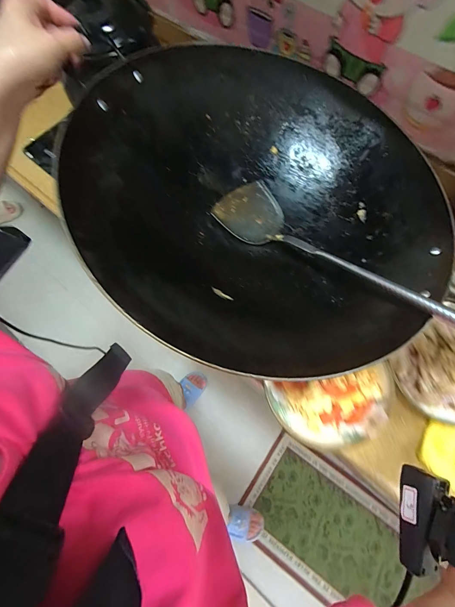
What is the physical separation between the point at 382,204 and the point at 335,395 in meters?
0.30

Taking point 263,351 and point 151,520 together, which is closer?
point 151,520

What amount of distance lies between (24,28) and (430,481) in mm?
525

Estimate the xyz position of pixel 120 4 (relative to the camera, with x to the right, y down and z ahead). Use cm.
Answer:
(-17.9, -50.2, 48.0)

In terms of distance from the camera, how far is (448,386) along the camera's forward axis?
44.1cm

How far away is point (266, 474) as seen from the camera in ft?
3.75

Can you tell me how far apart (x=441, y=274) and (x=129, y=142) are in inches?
16.18

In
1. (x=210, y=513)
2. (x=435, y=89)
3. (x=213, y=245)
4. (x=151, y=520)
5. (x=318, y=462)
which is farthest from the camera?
(x=318, y=462)

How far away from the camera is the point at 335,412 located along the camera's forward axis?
45.1cm

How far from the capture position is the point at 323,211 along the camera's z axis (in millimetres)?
448

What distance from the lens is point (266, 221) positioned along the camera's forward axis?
446 millimetres

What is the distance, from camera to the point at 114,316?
0.56 m

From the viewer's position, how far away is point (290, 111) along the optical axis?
0.44 metres

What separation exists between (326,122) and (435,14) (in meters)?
0.22

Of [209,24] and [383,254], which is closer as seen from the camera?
[383,254]

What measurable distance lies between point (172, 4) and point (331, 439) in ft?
3.46

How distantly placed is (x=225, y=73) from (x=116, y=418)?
0.49 metres

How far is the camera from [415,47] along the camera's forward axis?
0.45 metres

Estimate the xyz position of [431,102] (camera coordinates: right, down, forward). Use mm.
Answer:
(366, -358, 490)

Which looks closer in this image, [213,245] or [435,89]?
[213,245]

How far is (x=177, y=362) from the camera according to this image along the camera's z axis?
4.117 feet

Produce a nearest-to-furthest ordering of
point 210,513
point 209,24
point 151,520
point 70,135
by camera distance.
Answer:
point 151,520
point 210,513
point 70,135
point 209,24

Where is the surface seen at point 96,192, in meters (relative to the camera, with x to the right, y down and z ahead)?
(-0.153, -0.132, 0.343)
